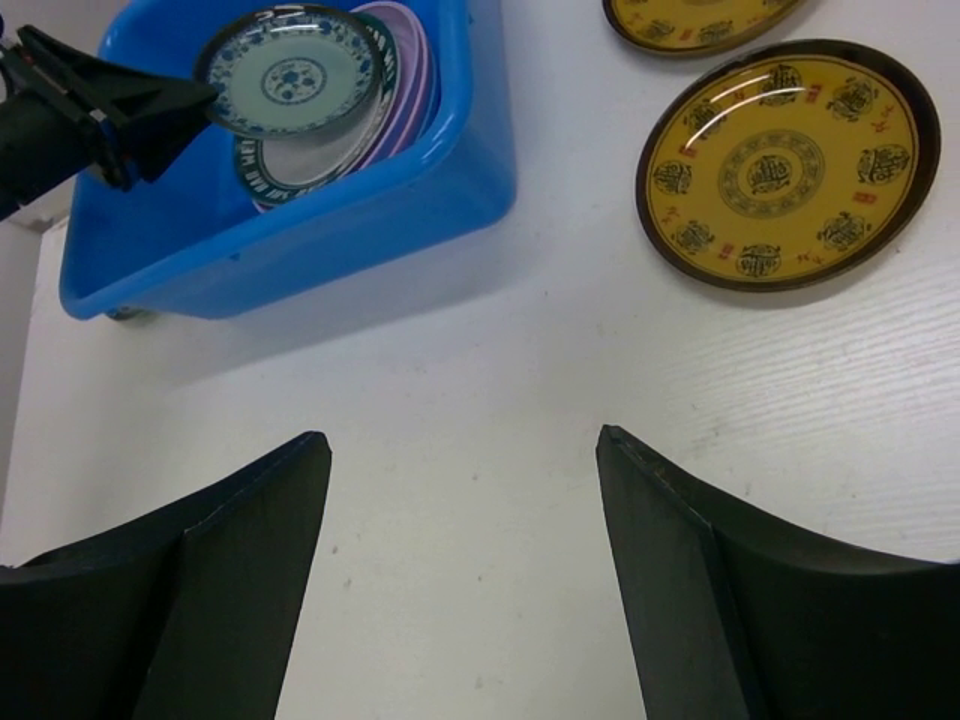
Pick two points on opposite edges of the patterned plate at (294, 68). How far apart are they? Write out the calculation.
True size ≈ 13.6 cm
Edge pixels: (203, 80), (381, 60)
Size in the image = sqrt((381 - 203)^2 + (80 - 60)^2) = 179 px
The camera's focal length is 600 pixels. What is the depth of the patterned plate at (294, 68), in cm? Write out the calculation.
Distance = focal length * true size / size in the image = 600 * 13.6 / 179 = 45.6 cm
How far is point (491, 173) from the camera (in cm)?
37.8
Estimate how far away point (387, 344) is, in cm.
45.2
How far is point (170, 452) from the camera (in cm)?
55.9
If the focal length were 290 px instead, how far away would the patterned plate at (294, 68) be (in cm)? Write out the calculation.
Distance = focal length * true size / size in the image = 290 * 13.6 / 179 = 22.0 cm
